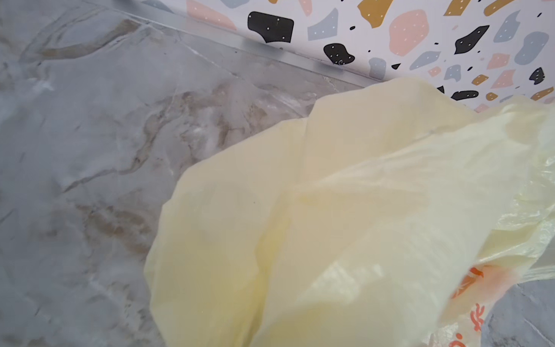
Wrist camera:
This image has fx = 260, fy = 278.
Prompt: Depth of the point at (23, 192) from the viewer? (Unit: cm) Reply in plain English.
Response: I'd say 17.4 cm.

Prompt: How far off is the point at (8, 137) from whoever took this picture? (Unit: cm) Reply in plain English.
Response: 18.1 cm or so.

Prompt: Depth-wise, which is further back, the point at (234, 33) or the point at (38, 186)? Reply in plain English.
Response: The point at (234, 33) is further away.

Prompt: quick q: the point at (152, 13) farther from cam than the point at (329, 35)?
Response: no

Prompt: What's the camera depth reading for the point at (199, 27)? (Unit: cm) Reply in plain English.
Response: Its depth is about 27.6 cm.

